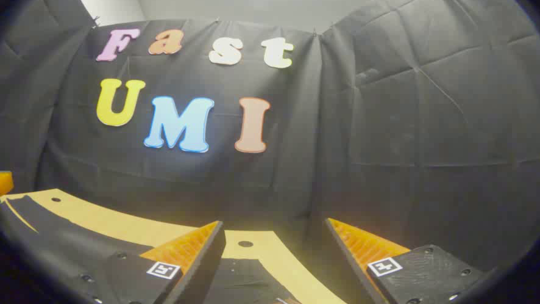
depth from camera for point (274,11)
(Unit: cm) Close to 144.4 centimeters.
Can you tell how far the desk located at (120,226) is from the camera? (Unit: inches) Approximately 22.3 inches.
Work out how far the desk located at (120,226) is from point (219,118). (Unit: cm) That's roughly 79.6 centimeters.
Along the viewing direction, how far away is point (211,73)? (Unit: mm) It's roughly 1046 millimeters from the lens.
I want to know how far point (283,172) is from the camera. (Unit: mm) Maybe 1126 millimeters.
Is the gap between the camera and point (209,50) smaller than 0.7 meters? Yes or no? No.
